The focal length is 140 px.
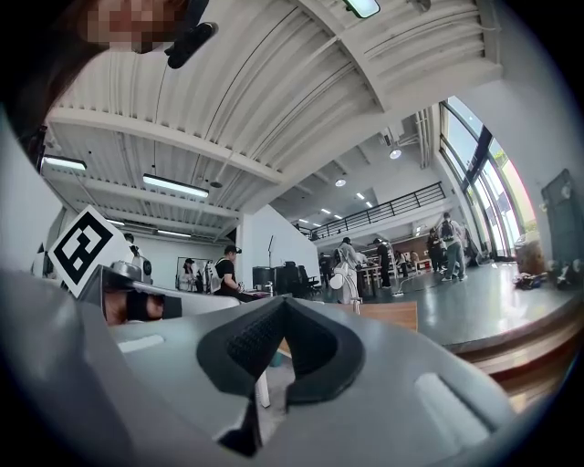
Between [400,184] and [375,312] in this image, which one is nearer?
[375,312]

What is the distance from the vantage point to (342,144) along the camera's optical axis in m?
1.607

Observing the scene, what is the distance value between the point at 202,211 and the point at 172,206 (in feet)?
3.313

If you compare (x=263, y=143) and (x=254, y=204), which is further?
(x=254, y=204)

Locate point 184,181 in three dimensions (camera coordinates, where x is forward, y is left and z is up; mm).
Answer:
(2318, 2108, 991)

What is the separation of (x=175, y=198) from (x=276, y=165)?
2.623 meters

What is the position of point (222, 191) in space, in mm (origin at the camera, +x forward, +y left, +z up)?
(2855, 1498, 872)

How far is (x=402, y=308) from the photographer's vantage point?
0.853 meters

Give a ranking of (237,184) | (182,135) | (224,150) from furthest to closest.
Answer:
(237,184)
(224,150)
(182,135)

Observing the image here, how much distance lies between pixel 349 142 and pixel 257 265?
349.7 centimetres

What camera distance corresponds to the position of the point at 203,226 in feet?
14.693

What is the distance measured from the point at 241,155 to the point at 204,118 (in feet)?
2.571

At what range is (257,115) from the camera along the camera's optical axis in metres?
1.391

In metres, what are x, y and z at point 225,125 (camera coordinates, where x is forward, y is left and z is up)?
(1.452, 0.824, 1.363)

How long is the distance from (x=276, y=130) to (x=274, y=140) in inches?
6.86

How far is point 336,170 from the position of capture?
23.317 ft

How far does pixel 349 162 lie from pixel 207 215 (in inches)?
278.46

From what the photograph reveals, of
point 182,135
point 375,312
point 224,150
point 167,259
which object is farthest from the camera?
point 167,259

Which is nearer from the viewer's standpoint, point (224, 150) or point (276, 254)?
point (224, 150)

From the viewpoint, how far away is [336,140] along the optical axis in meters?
1.643

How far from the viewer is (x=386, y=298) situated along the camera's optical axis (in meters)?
2.647

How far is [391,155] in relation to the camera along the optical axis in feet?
15.255

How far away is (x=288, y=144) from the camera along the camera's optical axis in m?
1.887
